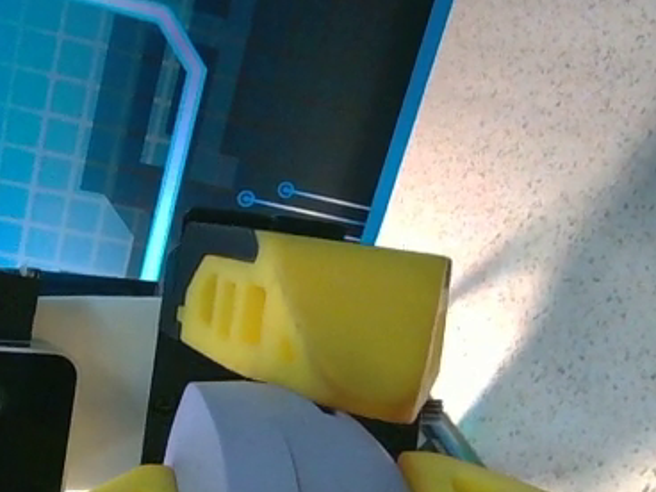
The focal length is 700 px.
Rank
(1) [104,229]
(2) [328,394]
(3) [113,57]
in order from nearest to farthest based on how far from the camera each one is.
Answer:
(2) [328,394], (3) [113,57], (1) [104,229]

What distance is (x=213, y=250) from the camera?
0.139m

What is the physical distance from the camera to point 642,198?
14.99 inches

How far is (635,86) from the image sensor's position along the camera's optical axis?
1.320 feet

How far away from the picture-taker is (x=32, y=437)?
6.07 inches

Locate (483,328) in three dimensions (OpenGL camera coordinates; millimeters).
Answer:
(109, -58, -496)

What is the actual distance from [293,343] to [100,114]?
61.6 centimetres

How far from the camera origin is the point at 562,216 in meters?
0.440

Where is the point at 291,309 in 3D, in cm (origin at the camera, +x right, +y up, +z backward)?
(-0.6, -1.0, -10.7)

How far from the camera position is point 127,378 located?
18.2 cm

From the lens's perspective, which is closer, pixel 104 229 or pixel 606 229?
pixel 606 229

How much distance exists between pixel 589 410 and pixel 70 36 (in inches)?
21.15

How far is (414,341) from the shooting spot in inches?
3.99

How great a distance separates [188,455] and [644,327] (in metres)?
0.328

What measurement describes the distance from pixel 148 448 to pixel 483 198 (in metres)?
0.403

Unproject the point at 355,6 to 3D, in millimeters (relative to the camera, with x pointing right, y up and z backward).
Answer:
(27, 240, -698)

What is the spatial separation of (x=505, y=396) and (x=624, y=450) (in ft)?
0.352

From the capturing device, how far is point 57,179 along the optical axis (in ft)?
2.207

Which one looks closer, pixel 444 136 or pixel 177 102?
pixel 444 136

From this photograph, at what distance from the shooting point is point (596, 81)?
0.435 meters

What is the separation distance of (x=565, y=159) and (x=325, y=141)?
330 millimetres

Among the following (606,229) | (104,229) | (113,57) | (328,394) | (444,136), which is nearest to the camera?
(328,394)
